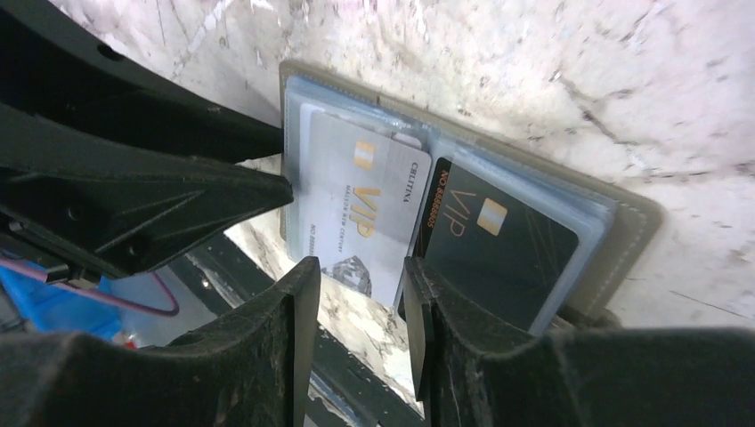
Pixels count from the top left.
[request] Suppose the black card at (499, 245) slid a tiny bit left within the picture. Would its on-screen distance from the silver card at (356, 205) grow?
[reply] no
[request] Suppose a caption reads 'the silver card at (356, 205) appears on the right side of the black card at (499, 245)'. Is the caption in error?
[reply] yes
